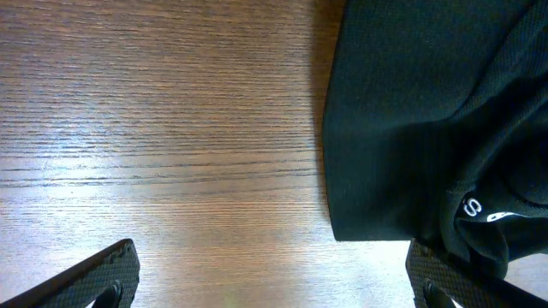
how far sideways is the black garment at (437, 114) from the tool tip
In cm, please.

right: 8.0

The black garment: still ahead of the fingertips after they advance 10 cm in the direction they face? (Y/N)

N.

